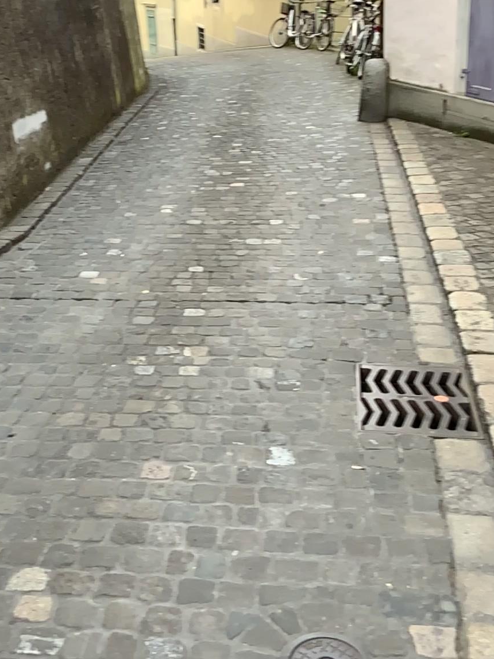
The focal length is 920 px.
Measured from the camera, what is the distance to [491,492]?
264cm

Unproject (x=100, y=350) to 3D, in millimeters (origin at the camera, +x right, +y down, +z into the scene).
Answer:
(-579, 82, 3605)

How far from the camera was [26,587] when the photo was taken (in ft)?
7.41

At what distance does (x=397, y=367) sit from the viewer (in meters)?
3.42

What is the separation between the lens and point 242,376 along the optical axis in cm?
338

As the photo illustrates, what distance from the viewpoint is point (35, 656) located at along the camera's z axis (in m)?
2.04

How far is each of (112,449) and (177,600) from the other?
2.47 ft

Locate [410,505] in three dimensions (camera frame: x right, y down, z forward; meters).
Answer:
(0.45, 0.48, 2.60)

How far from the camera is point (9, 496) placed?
2626mm

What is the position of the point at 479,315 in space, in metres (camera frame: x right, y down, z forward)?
(0.94, -0.06, 3.81)

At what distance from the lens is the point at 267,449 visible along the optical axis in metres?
2.89

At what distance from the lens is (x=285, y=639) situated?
211 centimetres

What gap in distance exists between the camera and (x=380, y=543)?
8.00 feet
